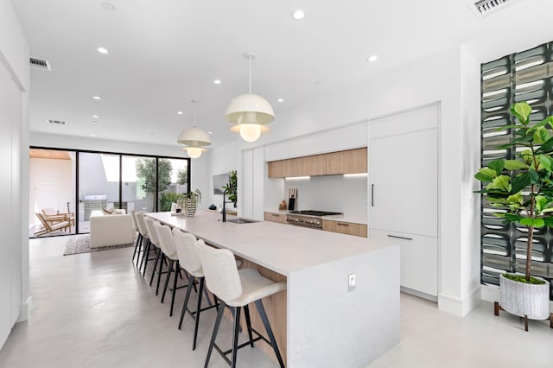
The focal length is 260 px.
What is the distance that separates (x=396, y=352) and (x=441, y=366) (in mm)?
301

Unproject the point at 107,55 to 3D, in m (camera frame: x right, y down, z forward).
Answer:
(-1.90, -1.45, 2.94)

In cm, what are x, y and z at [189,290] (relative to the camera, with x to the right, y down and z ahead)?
(-78, 96, 235)

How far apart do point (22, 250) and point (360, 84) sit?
4.36 metres

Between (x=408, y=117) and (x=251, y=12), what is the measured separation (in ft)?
7.13

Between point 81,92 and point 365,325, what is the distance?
4.90 meters

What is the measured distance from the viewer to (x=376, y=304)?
6.42 feet

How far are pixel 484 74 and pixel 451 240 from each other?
1.99m

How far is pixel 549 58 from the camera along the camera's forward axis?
8.69 ft

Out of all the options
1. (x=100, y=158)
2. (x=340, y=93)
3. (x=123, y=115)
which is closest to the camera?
(x=340, y=93)

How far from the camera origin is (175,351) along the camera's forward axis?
82.4 inches

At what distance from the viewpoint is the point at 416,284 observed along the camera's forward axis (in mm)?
3135

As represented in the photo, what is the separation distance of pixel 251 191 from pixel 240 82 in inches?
114

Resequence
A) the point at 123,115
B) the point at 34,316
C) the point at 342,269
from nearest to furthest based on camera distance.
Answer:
1. the point at 342,269
2. the point at 34,316
3. the point at 123,115

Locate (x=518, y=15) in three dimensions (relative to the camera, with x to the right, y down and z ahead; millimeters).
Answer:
(2106, -1461, 2268)

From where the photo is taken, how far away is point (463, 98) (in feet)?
9.07

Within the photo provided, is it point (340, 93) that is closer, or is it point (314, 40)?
point (314, 40)

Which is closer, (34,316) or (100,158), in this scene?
(34,316)

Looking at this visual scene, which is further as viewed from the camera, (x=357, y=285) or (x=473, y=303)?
(x=473, y=303)

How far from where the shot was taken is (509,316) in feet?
8.77

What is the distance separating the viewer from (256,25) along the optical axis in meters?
2.41

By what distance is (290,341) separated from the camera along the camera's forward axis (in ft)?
4.89

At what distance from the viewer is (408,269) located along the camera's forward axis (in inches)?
126
